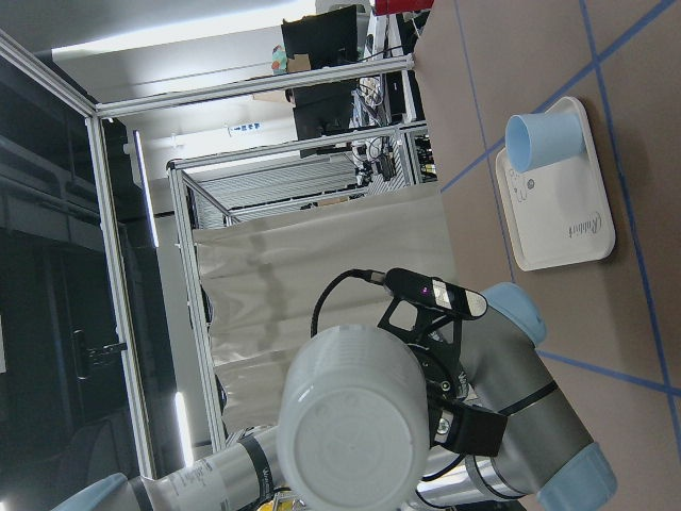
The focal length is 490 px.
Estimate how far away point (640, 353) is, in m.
0.612
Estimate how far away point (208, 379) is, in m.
1.912
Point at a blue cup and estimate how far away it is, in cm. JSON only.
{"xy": [540, 138], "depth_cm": 61.6}
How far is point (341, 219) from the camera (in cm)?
196.4
